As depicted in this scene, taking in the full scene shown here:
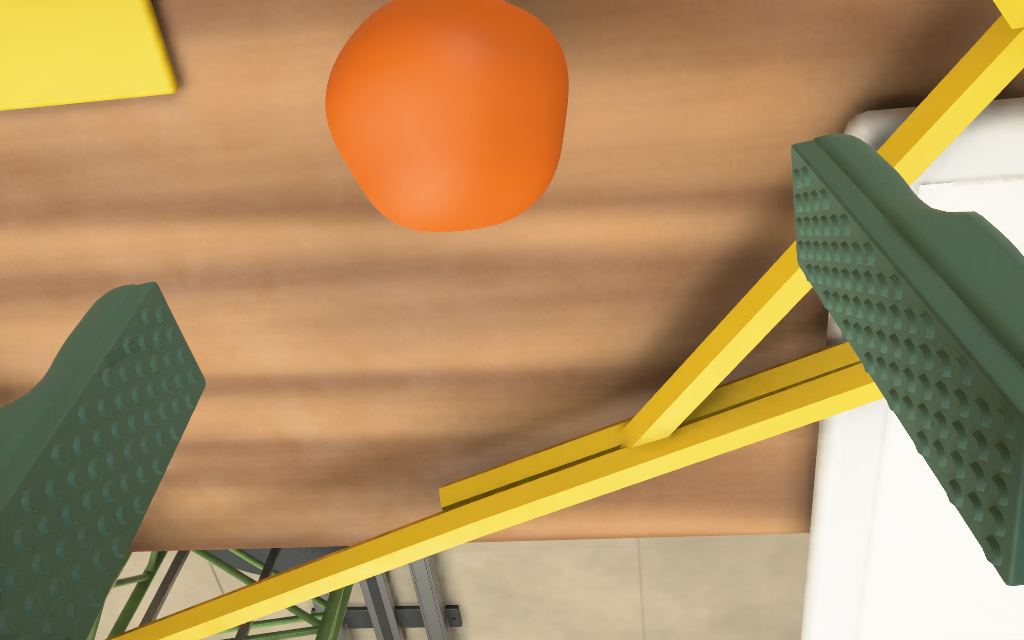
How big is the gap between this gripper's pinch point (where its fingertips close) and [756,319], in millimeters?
205

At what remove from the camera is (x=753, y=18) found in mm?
303

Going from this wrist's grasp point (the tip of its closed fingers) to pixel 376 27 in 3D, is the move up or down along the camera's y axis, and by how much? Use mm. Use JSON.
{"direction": "up", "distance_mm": 70}

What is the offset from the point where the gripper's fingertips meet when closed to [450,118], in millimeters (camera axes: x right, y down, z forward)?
(-10, -45, 82)

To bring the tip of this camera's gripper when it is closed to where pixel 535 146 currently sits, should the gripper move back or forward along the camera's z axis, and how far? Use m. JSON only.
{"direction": "forward", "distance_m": 0.097}

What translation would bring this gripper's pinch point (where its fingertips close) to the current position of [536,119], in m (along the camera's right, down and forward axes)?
(0.012, -0.047, 0.094)

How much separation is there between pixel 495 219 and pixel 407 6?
6.4cm

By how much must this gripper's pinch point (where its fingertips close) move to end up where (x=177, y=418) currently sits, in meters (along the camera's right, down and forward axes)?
(-0.049, 0.024, -0.003)

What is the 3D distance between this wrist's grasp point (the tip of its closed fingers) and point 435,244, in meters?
0.217

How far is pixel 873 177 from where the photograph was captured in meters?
0.119

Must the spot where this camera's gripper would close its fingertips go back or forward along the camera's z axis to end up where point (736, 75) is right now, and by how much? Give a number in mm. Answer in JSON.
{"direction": "forward", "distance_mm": 168}

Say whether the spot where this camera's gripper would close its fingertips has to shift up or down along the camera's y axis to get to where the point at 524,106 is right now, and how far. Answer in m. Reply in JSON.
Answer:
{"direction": "up", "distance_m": 0.050}

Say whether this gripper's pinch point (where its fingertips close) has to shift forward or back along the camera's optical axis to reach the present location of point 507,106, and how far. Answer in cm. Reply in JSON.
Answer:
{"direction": "forward", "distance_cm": 8.7}

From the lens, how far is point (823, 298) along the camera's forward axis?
13.2cm

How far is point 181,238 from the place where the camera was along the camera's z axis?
0.368m

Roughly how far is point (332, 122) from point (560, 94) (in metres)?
0.065

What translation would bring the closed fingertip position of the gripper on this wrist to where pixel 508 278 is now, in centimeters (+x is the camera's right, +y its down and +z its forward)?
(0.4, -0.9, 22.0)

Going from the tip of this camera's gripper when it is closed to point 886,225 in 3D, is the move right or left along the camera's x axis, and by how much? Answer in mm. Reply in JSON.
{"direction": "right", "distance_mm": 52}

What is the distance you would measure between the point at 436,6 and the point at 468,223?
0.060 meters

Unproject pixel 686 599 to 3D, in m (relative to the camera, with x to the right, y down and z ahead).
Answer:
(0.358, 0.574, 1.794)
